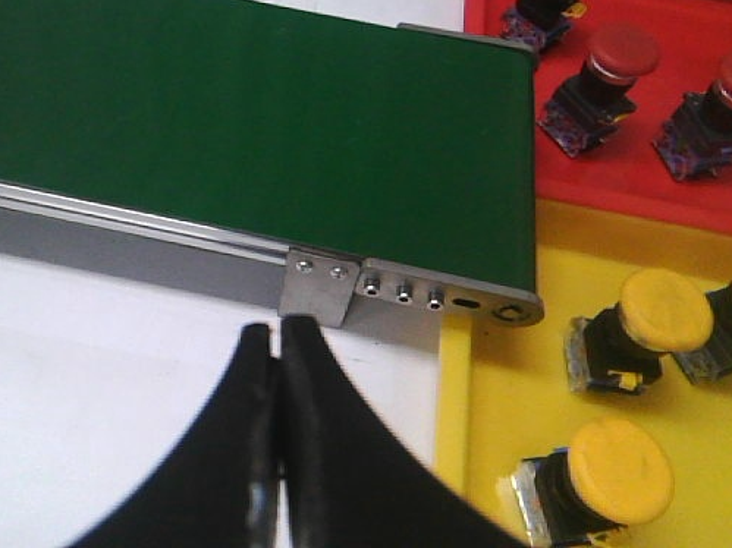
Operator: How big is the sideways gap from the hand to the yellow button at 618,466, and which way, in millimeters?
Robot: It's 123 millimeters to the right.
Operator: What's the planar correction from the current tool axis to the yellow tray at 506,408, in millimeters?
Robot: Go 111 millimeters to the right and 155 millimeters down.
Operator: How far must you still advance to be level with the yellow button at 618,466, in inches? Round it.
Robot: 4 inches or so.
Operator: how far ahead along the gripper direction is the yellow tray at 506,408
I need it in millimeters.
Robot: The yellow tray at 506,408 is 189 millimeters ahead.
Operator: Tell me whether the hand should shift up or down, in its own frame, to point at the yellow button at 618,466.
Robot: Move the gripper down.
